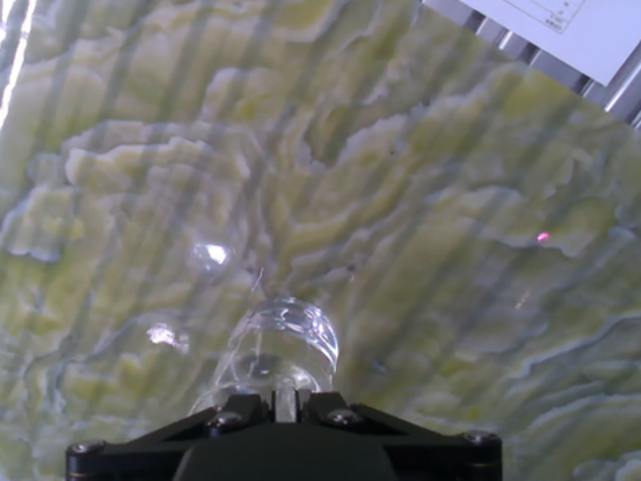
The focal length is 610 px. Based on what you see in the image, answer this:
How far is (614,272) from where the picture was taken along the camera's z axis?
438 millimetres

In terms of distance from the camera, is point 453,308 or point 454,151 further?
point 453,308

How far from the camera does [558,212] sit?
0.43 metres

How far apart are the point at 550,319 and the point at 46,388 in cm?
45.0

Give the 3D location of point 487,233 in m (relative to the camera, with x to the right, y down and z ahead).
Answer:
(0.119, -0.005, 0.439)

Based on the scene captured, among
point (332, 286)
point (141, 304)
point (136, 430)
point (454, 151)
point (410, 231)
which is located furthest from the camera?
point (136, 430)

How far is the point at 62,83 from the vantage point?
1.429ft

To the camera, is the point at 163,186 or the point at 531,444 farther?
the point at 531,444

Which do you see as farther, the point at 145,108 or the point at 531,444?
the point at 531,444

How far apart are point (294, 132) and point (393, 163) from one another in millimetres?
72

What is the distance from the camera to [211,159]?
0.44 metres

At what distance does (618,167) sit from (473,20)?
136 mm

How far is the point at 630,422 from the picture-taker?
48.9 centimetres

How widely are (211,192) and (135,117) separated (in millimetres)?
78

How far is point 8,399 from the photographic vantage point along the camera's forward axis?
581 mm

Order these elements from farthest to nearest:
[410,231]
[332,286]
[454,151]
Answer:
[332,286], [410,231], [454,151]

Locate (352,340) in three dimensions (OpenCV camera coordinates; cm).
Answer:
(2.6, 8.1, 49.4)

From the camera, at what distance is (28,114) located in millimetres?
450

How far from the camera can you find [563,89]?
1.285 ft

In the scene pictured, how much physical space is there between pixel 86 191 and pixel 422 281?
27.0cm

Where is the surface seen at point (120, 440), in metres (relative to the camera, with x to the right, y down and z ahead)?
(-0.193, 0.192, 0.581)

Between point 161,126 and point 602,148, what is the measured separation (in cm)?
30.2

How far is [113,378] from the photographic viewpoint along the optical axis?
55.0cm
